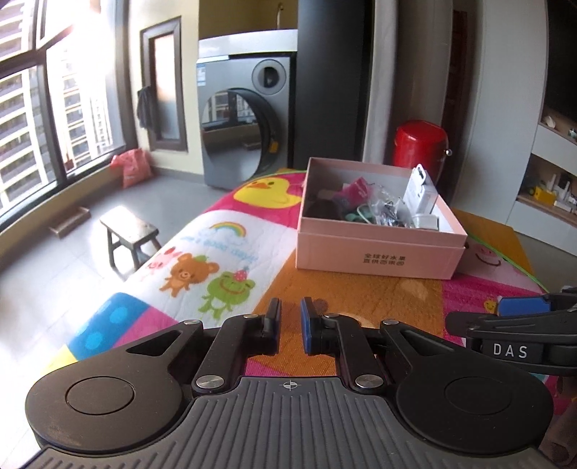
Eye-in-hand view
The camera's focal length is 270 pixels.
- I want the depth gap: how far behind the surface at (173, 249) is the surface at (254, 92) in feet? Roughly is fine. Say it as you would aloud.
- Three feet.
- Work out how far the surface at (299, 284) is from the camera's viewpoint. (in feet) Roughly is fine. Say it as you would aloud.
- One foot.
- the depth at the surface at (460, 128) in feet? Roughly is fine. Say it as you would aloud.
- Five feet.
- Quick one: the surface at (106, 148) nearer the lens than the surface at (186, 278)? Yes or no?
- No.
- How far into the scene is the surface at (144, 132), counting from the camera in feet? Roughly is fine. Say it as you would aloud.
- Six feet.
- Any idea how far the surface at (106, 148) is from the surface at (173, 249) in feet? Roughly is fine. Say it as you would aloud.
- Seven feet.
